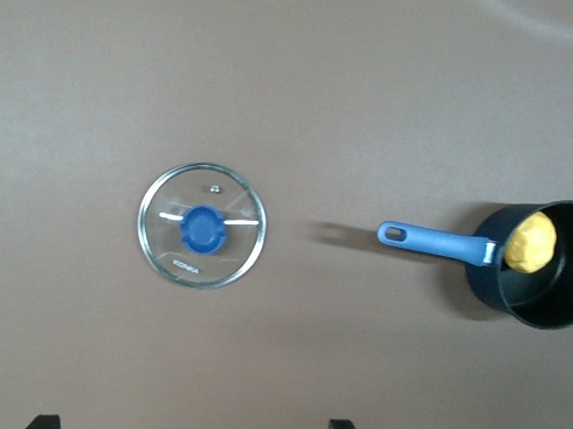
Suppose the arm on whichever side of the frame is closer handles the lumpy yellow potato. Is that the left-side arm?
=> No
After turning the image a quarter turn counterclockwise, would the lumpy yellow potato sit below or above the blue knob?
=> Above
